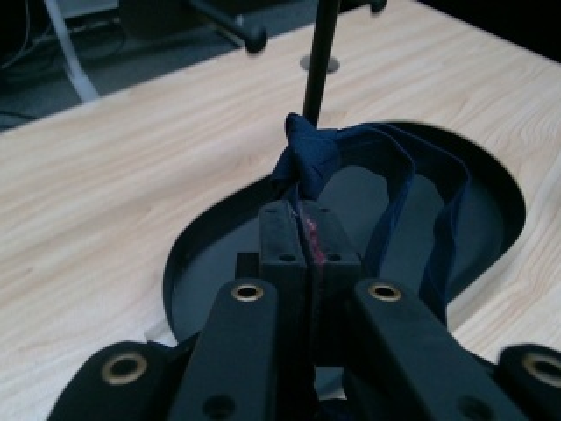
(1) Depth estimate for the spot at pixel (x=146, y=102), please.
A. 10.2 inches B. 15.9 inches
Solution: B. 15.9 inches
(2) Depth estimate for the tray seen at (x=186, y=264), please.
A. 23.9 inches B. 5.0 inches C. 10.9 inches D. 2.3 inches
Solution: C. 10.9 inches
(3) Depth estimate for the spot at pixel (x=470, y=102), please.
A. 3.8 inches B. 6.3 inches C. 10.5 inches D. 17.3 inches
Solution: D. 17.3 inches
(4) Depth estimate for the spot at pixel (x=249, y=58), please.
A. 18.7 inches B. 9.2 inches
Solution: A. 18.7 inches
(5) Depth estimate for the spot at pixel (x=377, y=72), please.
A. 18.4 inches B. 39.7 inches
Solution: A. 18.4 inches
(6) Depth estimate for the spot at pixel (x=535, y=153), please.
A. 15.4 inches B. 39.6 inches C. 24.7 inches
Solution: A. 15.4 inches
